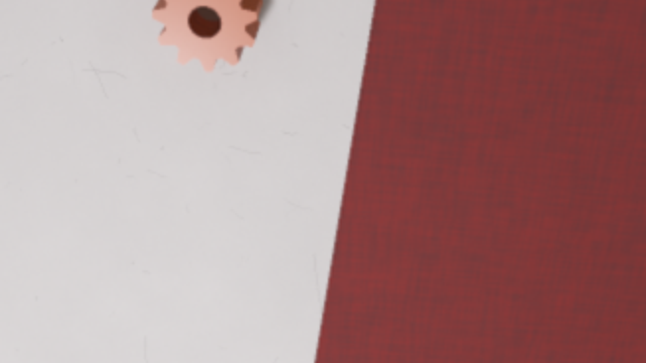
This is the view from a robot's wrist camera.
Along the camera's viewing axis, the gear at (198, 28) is 0.293m out.
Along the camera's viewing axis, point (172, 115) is 0.316m out.
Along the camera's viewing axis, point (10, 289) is 0.354m out.
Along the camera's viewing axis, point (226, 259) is 0.341m out.
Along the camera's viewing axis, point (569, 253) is 0.332m out.
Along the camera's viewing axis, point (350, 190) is 0.326m out.
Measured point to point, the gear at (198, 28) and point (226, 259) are 0.084m apart.
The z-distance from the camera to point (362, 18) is 0.297m.
